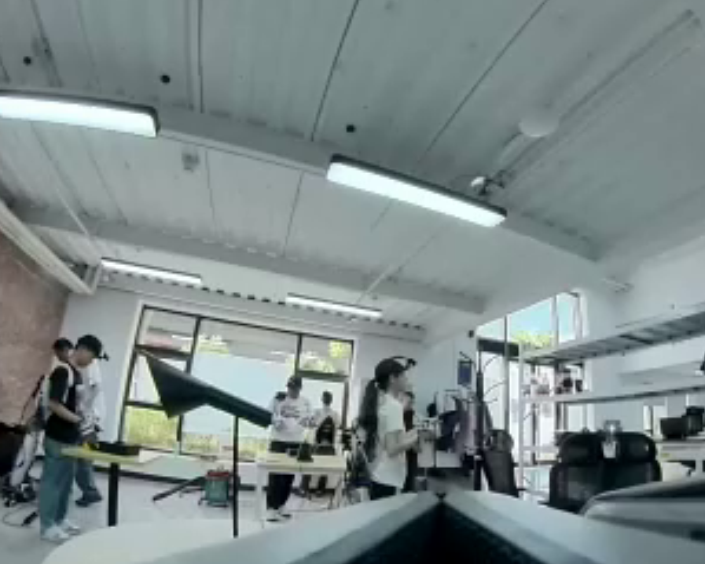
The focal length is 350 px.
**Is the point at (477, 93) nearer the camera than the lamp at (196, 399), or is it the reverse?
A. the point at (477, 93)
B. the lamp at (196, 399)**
B.

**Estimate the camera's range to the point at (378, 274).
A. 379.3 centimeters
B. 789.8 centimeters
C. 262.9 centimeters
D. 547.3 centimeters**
A.

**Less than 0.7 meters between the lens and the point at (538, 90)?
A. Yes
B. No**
B.

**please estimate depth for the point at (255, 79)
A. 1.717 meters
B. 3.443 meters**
A.

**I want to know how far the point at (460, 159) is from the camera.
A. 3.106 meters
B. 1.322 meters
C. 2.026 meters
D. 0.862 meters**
C.

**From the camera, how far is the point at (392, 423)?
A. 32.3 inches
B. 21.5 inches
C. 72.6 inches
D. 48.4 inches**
C.

